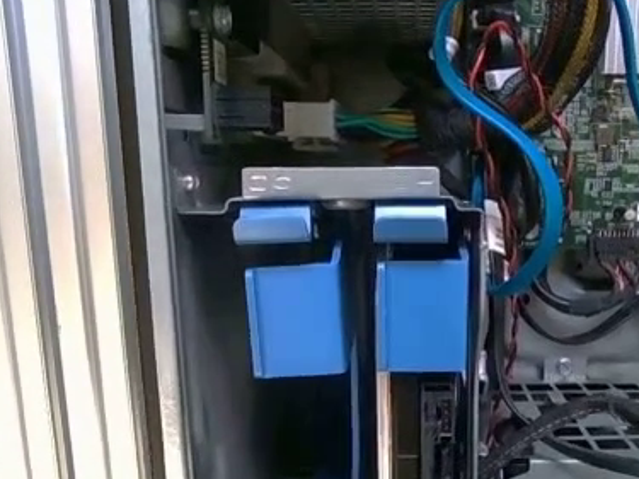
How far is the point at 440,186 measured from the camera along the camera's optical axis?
0.152m

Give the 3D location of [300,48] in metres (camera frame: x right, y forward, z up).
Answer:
(-0.006, 0.240, 0.064)

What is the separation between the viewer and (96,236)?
0.326m

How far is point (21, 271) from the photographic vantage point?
33.1 centimetres

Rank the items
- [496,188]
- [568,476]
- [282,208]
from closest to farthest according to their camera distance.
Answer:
1. [282,208]
2. [568,476]
3. [496,188]

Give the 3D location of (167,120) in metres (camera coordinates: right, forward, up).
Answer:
(-0.032, 0.152, 0.025)

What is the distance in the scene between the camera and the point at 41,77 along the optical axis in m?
0.321

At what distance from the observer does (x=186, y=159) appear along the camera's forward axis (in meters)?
0.158

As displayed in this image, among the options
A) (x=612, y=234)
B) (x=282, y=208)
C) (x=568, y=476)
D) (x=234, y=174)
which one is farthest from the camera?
(x=612, y=234)

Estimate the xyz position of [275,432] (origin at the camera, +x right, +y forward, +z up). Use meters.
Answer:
(-0.016, 0.251, -0.072)

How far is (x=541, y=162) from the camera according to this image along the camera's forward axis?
0.177 metres

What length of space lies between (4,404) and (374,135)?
0.233 m

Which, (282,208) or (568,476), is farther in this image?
(568,476)

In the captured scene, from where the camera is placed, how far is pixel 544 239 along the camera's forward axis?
0.603 feet

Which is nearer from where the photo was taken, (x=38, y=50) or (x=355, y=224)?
(x=355, y=224)

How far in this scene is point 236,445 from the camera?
0.204 m

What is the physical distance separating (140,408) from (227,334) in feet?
0.529

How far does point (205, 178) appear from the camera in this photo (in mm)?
164

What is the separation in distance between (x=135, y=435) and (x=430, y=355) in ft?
0.727

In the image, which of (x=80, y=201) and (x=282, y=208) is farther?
(x=80, y=201)

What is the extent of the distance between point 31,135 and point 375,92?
157mm

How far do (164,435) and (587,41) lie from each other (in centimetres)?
17.2

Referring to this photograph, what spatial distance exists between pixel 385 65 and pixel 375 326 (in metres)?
0.150
